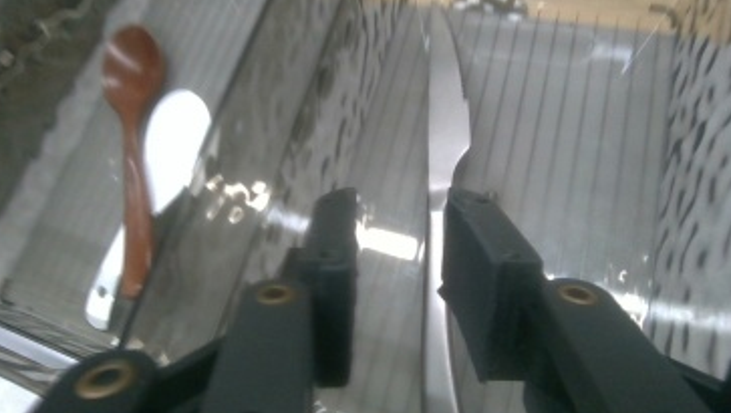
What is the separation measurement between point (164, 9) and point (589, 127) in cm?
28.3

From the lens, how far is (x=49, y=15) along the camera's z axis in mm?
252

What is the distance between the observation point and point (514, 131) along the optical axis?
228mm

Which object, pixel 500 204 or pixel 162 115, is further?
pixel 162 115

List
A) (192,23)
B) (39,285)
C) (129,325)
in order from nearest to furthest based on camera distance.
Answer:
(129,325) < (39,285) < (192,23)

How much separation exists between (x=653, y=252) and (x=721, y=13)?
0.10 m

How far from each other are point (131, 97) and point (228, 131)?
124 mm

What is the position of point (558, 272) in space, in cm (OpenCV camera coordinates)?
(8.9, 3.1, 20.3)

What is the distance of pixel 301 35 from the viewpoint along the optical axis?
215 millimetres

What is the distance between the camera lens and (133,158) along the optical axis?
0.788ft

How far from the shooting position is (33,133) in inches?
10.51

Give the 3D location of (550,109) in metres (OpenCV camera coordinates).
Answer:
(0.097, -0.051, 0.228)

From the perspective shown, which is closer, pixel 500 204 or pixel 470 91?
pixel 500 204

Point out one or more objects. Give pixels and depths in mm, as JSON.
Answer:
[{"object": "white spoon", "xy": [178, 133], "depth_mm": 241}, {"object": "knife", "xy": [446, 142], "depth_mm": 232}, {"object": "brown spoon", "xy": [131, 123], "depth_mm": 251}]

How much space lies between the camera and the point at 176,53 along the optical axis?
285mm

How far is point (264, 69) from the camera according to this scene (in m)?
0.19

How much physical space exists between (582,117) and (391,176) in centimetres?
10.2

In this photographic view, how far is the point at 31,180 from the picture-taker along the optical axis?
0.27 metres
